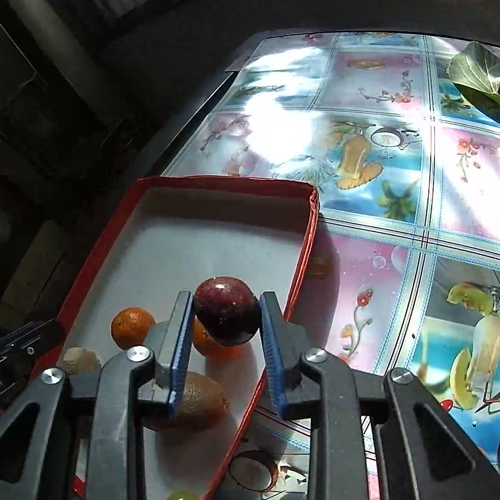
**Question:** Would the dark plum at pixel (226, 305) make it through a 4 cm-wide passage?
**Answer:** Yes.

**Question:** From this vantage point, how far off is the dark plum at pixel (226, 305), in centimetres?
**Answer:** Roughly 10.8 cm.

